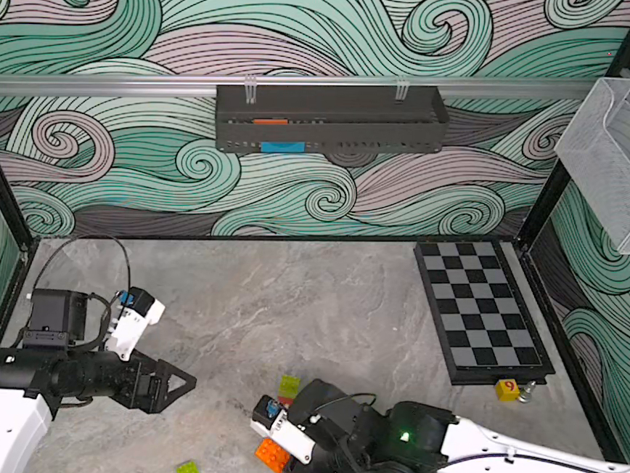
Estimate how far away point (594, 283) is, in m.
1.04
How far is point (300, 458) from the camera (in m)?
0.66
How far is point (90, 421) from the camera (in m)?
0.95
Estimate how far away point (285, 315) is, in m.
1.11
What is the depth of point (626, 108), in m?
0.90
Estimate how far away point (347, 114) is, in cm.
97.0
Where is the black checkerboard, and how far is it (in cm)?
(482, 308), 105.9 cm
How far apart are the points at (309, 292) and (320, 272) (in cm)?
6.0
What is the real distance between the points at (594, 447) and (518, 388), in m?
0.15
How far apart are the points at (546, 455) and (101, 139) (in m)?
0.95
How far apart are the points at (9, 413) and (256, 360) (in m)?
0.58
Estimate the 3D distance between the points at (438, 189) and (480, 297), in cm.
26.6
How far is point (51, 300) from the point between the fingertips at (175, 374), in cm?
22.6
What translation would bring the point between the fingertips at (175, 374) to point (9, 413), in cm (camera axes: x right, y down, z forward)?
-11.8, -0.9, -26.1
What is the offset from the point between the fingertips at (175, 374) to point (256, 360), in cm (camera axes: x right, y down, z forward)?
11.9, 1.9, 27.0
